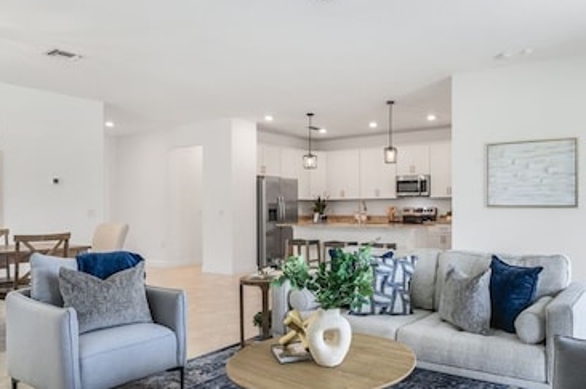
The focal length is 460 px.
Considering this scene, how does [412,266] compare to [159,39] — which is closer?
[412,266]

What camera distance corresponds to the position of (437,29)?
387 centimetres

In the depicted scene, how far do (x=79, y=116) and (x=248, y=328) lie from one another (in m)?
4.33

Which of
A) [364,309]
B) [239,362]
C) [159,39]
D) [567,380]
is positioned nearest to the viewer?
[567,380]

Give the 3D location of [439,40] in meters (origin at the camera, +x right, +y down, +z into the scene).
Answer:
(1.37, -1.42, 4.13)

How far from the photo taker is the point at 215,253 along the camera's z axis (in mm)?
8369

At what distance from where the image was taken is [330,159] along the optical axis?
9.77 metres

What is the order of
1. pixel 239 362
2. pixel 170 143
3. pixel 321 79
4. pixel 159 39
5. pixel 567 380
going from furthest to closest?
1. pixel 170 143
2. pixel 321 79
3. pixel 159 39
4. pixel 239 362
5. pixel 567 380

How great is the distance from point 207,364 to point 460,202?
3.26 m

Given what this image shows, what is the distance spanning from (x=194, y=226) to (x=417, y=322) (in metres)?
7.61

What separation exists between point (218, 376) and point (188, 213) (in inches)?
272

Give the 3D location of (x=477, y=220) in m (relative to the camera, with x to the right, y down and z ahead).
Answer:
(2.14, 0.29, 4.98)

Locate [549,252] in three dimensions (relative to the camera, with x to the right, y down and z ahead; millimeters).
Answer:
(2735, 611, 4436)

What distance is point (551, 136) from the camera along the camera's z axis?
4.48m

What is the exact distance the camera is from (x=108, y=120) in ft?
28.2

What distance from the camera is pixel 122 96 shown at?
689 cm

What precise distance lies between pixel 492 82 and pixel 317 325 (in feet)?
13.1

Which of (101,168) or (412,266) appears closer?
(412,266)

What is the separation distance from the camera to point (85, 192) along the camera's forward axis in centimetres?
713

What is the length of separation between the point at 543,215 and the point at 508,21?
6.90ft

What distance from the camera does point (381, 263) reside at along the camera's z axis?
126 inches

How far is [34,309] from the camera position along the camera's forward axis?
2.76 metres

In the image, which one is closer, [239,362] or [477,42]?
[239,362]
